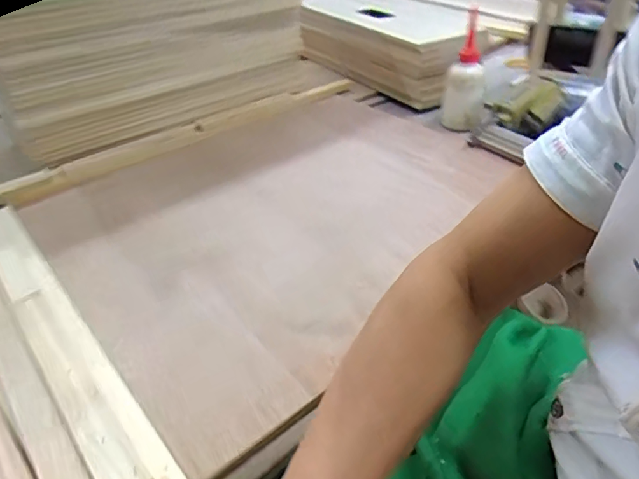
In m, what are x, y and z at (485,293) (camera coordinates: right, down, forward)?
(0.101, 0.033, 0.292)

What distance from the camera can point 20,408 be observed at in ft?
1.128

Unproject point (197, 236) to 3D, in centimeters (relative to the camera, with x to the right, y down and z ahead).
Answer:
(-13.3, -0.3, 52.4)

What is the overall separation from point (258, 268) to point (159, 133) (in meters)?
0.345

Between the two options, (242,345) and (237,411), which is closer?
(237,411)

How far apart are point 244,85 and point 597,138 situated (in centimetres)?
65.5

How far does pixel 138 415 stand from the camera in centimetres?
33.9

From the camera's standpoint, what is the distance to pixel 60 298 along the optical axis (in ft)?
1.462

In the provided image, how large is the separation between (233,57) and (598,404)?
0.716m

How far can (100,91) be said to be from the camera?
667mm

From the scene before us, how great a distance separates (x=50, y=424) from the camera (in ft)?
1.069

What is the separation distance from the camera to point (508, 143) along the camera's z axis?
0.679 m

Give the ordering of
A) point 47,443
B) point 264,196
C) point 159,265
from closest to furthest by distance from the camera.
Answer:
point 47,443, point 159,265, point 264,196

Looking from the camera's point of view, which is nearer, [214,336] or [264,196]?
[214,336]

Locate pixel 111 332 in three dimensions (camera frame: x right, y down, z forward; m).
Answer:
(-0.182, 0.081, 0.419)

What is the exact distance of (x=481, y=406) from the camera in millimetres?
366

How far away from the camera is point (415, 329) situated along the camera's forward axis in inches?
11.21

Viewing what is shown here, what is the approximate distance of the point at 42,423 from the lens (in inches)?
12.99

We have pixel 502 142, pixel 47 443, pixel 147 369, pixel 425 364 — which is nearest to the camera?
pixel 425 364

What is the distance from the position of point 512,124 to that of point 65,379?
63.7cm

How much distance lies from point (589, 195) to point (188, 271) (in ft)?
1.200

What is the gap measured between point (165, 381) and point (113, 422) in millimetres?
57

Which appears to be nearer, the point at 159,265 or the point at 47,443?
the point at 47,443
